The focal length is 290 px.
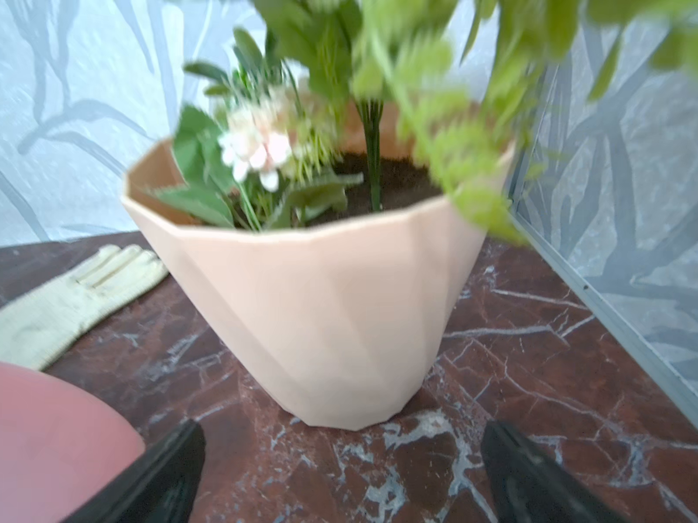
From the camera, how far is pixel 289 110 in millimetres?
129

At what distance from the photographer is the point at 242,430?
230mm

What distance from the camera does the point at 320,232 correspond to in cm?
9.0

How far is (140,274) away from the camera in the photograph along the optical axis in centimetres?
37.6

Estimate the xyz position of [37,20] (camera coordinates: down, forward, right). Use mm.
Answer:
(-275, 351, -381)

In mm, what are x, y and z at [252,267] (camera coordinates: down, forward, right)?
(2, 99, -33)

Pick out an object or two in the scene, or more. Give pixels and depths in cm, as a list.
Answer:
- peach flower pot (333,316): 11.4 cm
- pink spray bottle (15,429): 14.3 cm
- cream glove (60,299): 35.5 cm

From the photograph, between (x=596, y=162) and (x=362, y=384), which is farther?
(x=596, y=162)

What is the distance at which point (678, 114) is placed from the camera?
0.265 meters

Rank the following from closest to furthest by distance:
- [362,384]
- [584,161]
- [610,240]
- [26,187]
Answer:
1. [362,384]
2. [610,240]
3. [584,161]
4. [26,187]

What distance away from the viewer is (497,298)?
30.7 cm

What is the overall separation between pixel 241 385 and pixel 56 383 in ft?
0.406

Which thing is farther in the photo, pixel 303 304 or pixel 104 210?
pixel 104 210

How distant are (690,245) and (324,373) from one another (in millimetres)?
339

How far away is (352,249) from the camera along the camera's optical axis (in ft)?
0.315

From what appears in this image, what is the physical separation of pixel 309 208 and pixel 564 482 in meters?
0.128

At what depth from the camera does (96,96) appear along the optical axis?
40.3 cm

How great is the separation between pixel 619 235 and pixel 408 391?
0.306m
